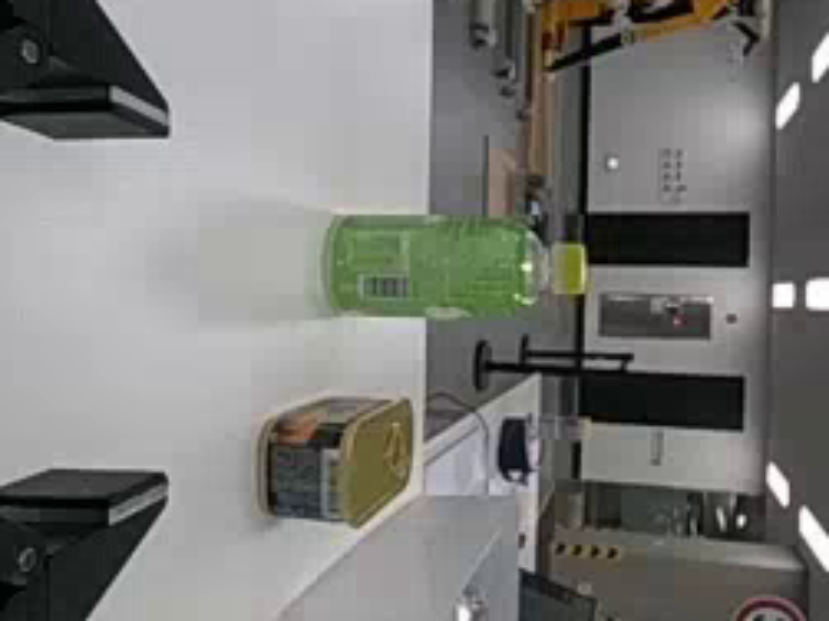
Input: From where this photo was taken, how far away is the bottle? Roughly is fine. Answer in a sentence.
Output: The picture puts the bottle at a depth of 16in.
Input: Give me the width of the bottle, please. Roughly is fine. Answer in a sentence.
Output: The true width of the bottle is 2in.
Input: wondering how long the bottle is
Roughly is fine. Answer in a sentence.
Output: Measured along its longest side, the bottle is about 6in.
